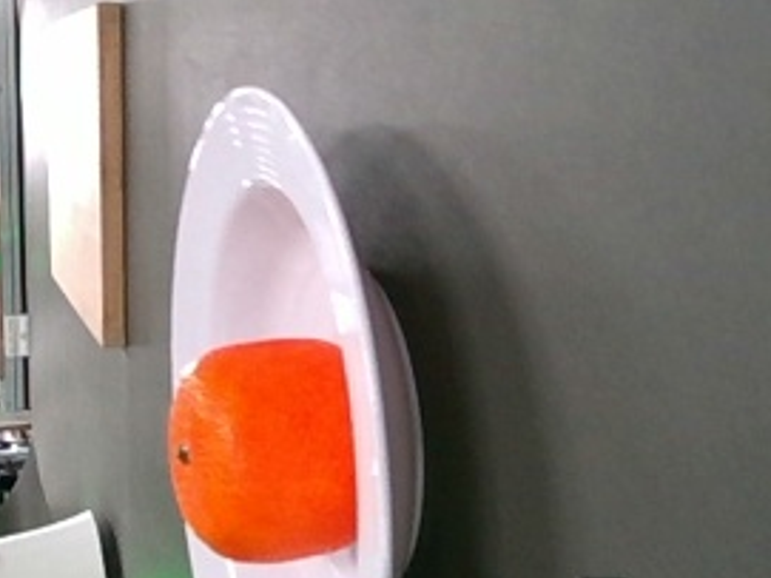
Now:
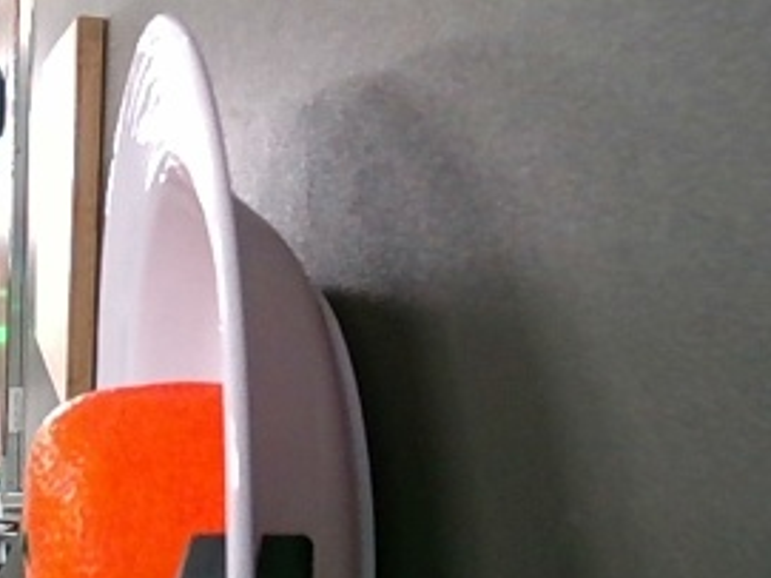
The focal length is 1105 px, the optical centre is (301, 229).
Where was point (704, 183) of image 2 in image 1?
[592, 242]
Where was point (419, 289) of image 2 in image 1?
[430, 276]
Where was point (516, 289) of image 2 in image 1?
[493, 284]
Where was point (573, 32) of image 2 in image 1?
[524, 141]
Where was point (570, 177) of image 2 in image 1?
[524, 225]
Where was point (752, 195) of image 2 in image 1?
[614, 252]
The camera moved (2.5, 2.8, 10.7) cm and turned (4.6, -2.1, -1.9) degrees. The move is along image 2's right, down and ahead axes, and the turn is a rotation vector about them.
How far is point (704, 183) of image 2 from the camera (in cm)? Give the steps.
Match in image 1: (592, 242)
Lens distortion: small
Without the rotation = (592, 242) rotated by (-4.6, 2.1, 1.9) degrees = (635, 342)
Parallax in y = 342 − 183 = 159 px
Pixels from centre = 342 − 229 = 113 px
Depth = (focal length × move down − pixels from centre × move ahead) / parallax = (1105 × 2.8 − 113 × 10.7) / 159 = (3094 − 1209.1) / 159 = 1884.9 / 159 = 11.9 cm
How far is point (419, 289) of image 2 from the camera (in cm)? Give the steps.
Match in image 1: (430, 276)
Lens distortion: small
Without the rotation = (430, 276) rotated by (-4.6, 2.1, 1.9) degrees = (469, 371)
Parallax in y = 371 − 289 = 82 px
Pixels from centre = 371 − 229 = 142 px
Depth = (focal length × move down − pixels from centre × move ahead) / parallax = (1105 × 2.8 − 142 × 10.7) / 82 = (3094 − 1519.4) / 82 = 1574.6 / 82 = 19.2 cm
